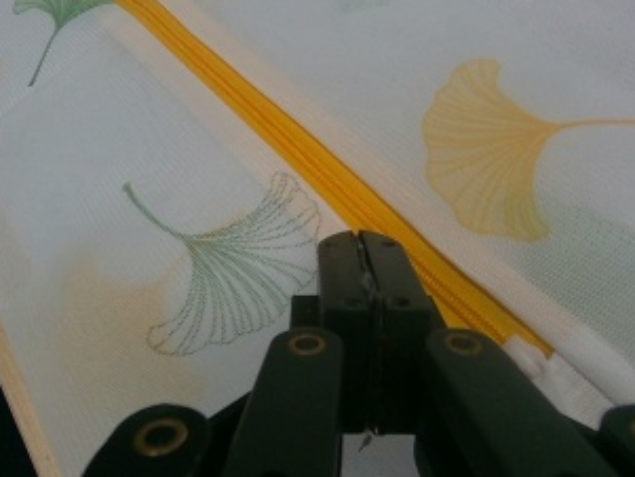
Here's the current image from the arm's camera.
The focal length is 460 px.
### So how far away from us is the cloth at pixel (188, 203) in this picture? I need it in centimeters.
12.6 cm.

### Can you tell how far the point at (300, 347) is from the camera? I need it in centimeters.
6.8 cm.

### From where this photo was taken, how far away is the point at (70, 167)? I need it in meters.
0.139 m.

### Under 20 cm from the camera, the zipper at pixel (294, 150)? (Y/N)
Y.

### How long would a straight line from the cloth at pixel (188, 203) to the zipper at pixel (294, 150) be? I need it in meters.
0.032 m.

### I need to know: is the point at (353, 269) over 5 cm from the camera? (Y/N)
Y.

